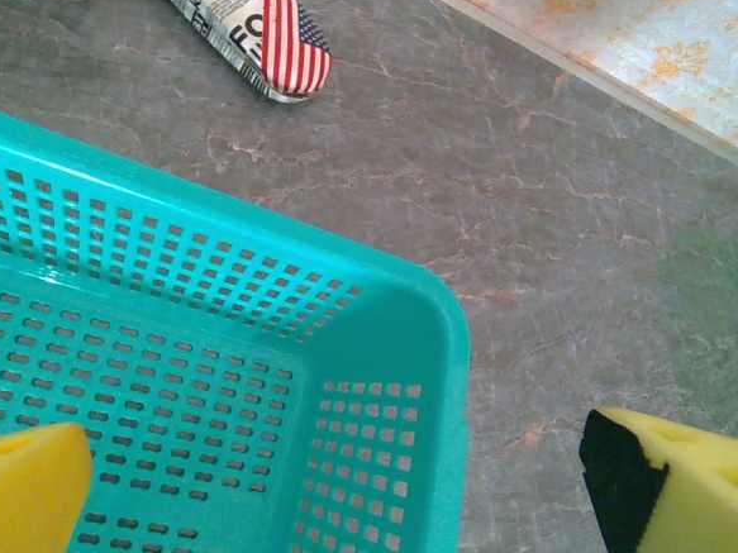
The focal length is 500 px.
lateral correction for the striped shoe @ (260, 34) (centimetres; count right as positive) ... -4.8
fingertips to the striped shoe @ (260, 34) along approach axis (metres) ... 0.272
